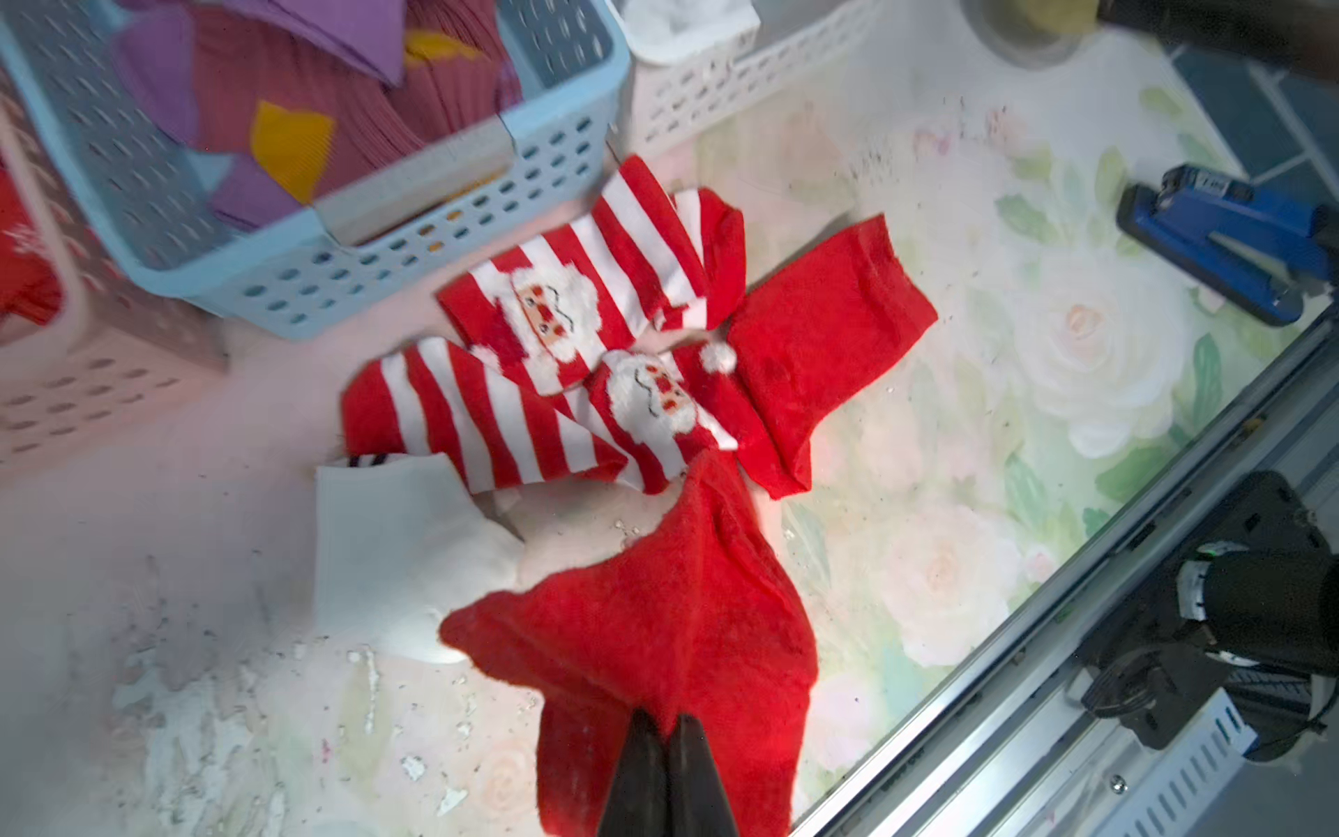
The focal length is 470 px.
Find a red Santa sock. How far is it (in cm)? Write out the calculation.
Location: (425, 402)
Edges: (350, 383), (624, 466)
Span in pixels = sqrt((624 - 350)**2 + (466 - 383)**2) = 286 px
Real span ~ 14.7 cm
Distance = focal length * real span / span in pixels = 470 * 14.7 / 286 = 24.2 cm
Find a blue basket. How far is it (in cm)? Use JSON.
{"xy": [290, 277], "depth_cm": 20.2}
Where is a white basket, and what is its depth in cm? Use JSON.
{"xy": [699, 77], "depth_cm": 23.0}
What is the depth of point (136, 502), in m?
0.229
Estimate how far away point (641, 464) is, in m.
0.251
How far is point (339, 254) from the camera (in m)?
0.205
